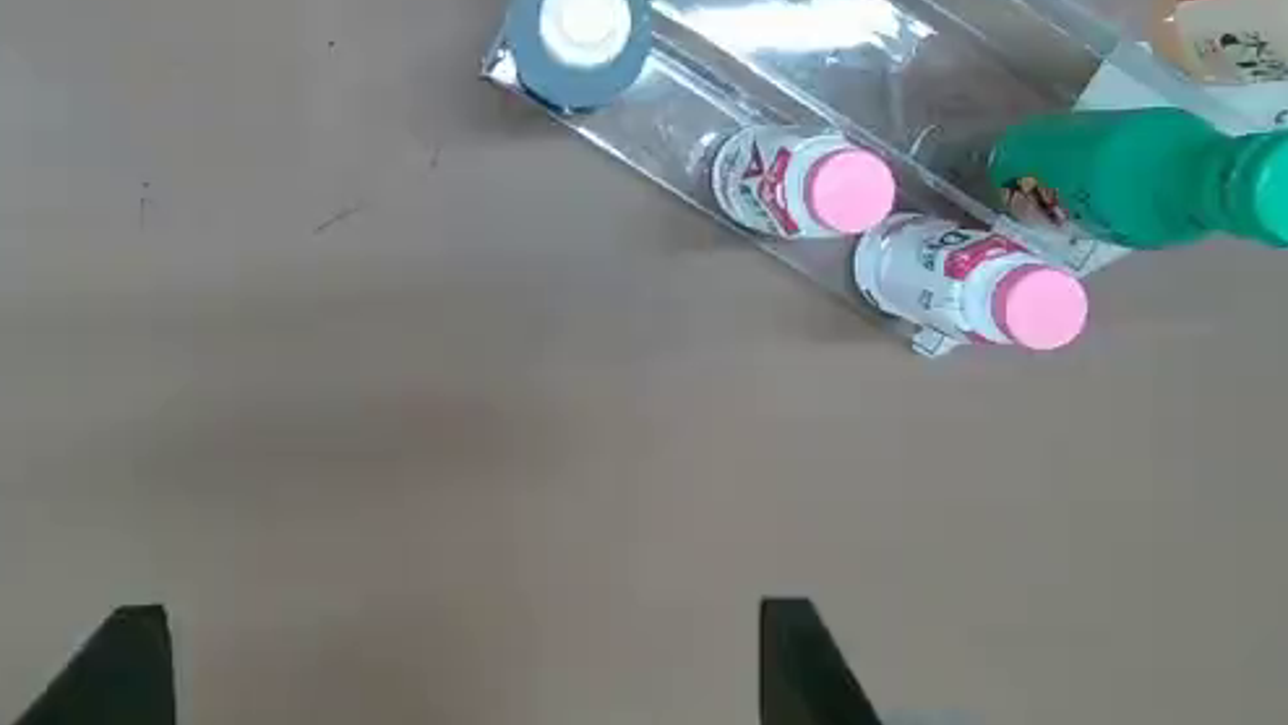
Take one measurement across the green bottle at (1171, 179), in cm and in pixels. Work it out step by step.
Actual span ≈ 6.2 cm
Opposite edges: (1171, 108), (1171, 246)
Span in the image = 246 − 108 = 138 px
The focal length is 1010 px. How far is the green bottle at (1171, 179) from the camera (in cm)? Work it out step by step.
Distance = focal length × actual span ÷ span in the image = 1010 × 6.2 ÷ 138 = 45.4 cm
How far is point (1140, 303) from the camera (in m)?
0.670
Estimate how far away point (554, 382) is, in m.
0.678
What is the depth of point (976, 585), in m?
0.693
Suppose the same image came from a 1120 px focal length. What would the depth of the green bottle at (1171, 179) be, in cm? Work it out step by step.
Distance = focal length × actual span ÷ span in the image = 1120 × 6.2 ÷ 138 = 50.3 cm
